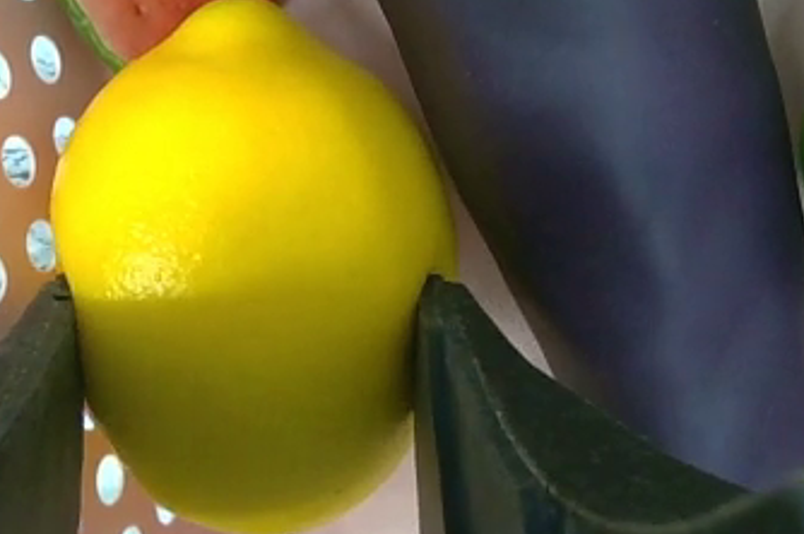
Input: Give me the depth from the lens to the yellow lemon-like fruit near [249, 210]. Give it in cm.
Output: 12.5 cm
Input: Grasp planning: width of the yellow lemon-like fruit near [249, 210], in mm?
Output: 56 mm
